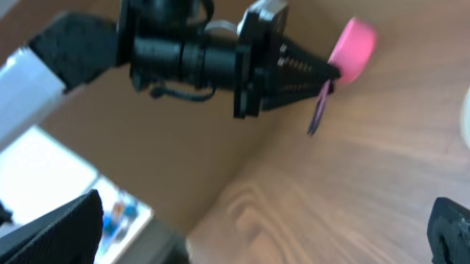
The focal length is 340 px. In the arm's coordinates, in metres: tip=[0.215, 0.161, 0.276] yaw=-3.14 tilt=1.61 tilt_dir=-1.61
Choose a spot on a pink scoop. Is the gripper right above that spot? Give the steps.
Pink scoop: pixel (355, 46)
Going straight down, the gripper lands: below the picture
Offset right in the picture ~ 0.048 m
Offset up in the picture ~ 0.264 m
Picture right, in the arm's axes = (cos(yaw), sin(yaw)) = (cos(-3.14), sin(-3.14)) = (-1.000, -0.002)
Picture up, in the arm's axes = (-sin(yaw), cos(yaw)) = (0.002, -1.000)
Move = offset right * picture right + offset up * picture up = 0.048 * (-1.000, -0.002) + 0.264 * (0.002, -1.000) = (-0.047, -0.264) m
Target = tip + move = (0.215, 0.161) + (-0.047, -0.264) = (0.168, -0.103) m
Distance to move = sqrt((-0.047)**2 + (-0.264)**2) = 0.268 m
Lined up (within 0.02 m)? 0.268 >= 0.02, so no
